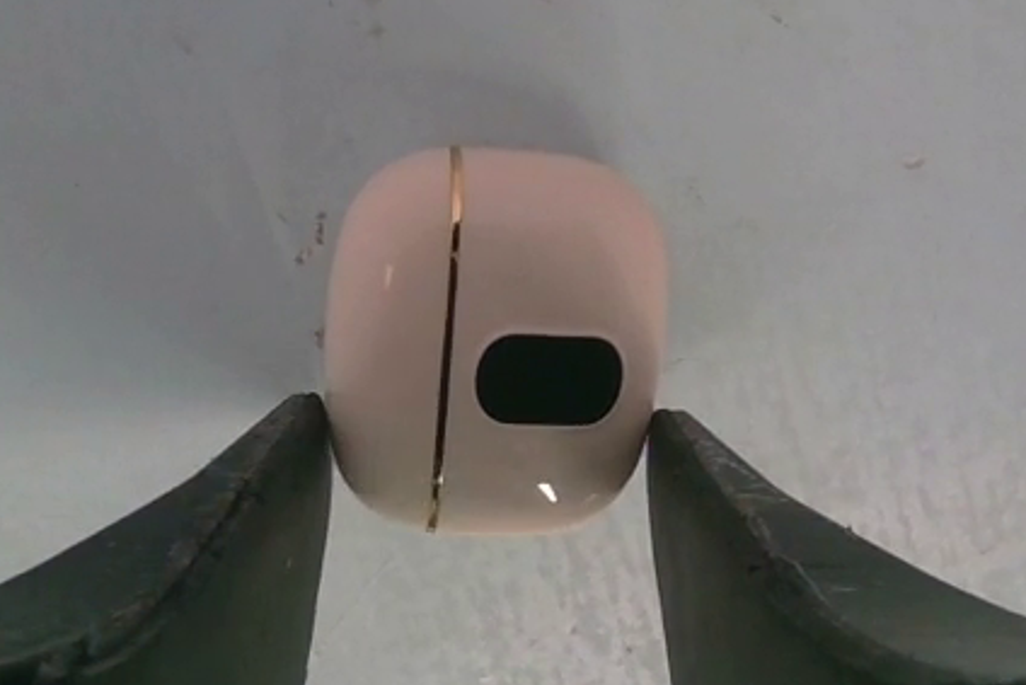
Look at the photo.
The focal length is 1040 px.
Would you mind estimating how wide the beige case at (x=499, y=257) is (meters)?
0.044 m or so.
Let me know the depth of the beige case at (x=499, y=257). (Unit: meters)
The beige case at (x=499, y=257) sits about 0.128 m away.
